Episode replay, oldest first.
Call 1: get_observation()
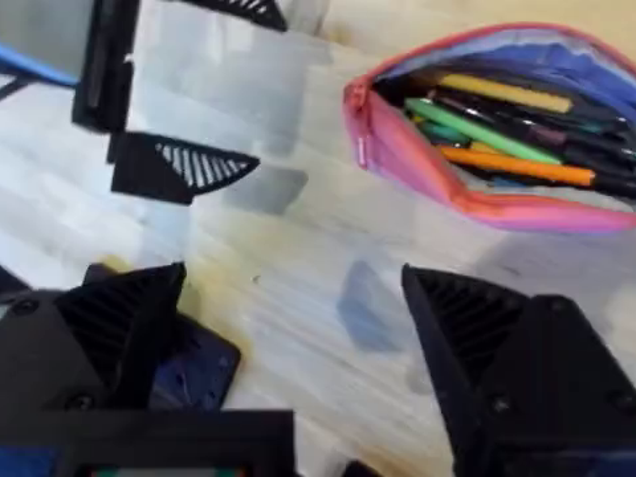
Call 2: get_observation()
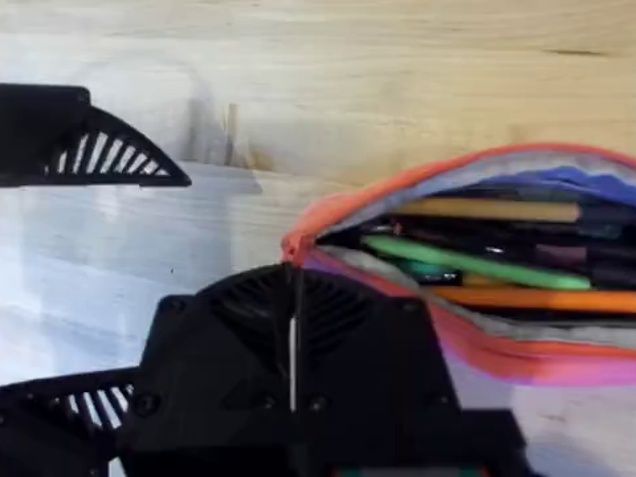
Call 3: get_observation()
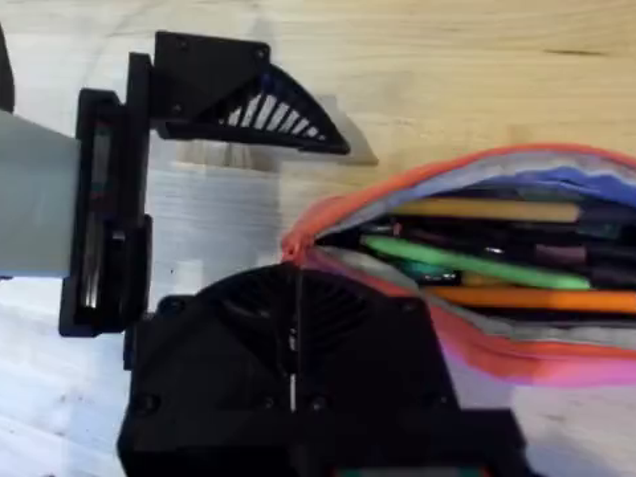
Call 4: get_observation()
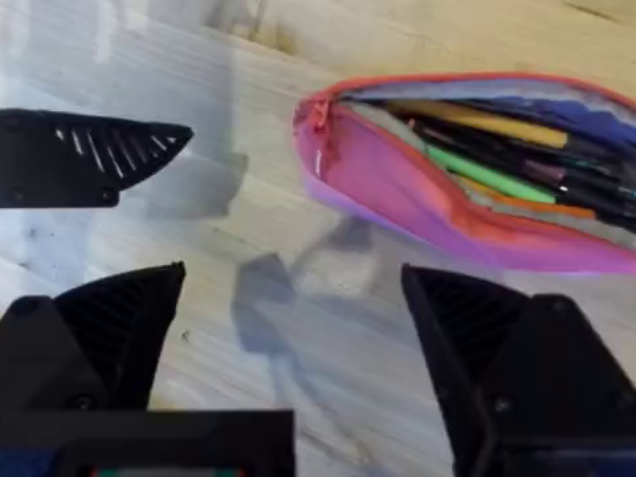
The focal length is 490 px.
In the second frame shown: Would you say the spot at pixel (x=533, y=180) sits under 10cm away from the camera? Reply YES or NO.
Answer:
NO
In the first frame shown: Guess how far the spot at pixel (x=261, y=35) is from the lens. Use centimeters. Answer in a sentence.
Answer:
The range from the camera to the spot at pixel (x=261, y=35) is 44.9cm.
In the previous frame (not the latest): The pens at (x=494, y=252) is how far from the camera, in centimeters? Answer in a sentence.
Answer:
The pens at (x=494, y=252) appears at a camera distance of 25.7cm.
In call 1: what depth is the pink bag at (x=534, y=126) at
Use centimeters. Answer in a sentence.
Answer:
The pink bag at (x=534, y=126) sits 32.9cm from the camera.
